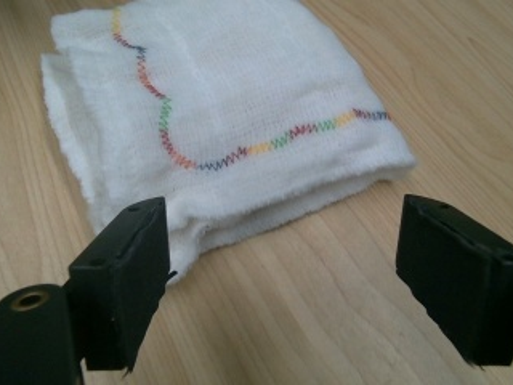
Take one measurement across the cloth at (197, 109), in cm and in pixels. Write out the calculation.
Real size ≈ 13.9 cm
Endpoints: (71, 168), (341, 44)
Size in the image = √((341 − 71)² + (168 − 44)²) = 297 px
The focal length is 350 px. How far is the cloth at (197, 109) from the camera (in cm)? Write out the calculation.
Distance = focal length × real size ÷ size in the image = 350 × 13.9 ÷ 297 = 16.4 cm
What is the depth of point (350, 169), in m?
0.156
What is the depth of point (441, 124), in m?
0.201
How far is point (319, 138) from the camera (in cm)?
15.2
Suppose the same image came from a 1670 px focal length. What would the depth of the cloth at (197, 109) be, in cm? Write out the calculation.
Distance = focal length × real size ÷ size in the image = 1670 × 13.9 ÷ 297 = 78.2 cm
